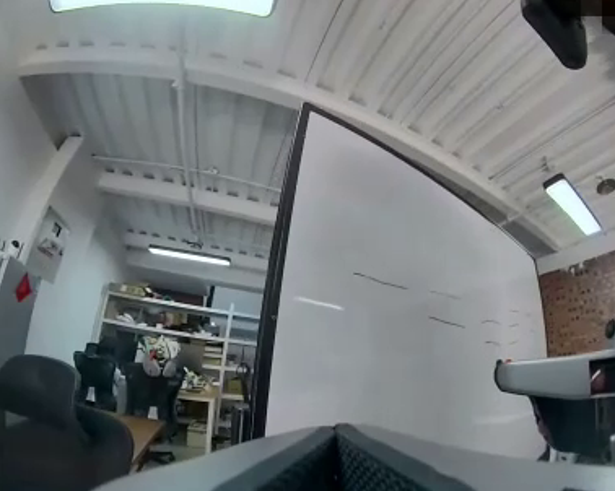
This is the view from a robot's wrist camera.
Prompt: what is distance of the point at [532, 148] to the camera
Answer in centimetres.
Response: About 174.9 centimetres from the camera.

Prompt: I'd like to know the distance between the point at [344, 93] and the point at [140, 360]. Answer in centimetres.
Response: Approximately 279.3 centimetres.

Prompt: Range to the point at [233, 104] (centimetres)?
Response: Roughly 197.0 centimetres.

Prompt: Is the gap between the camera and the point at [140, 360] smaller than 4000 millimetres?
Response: yes

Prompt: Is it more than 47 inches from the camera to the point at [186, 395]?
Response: yes

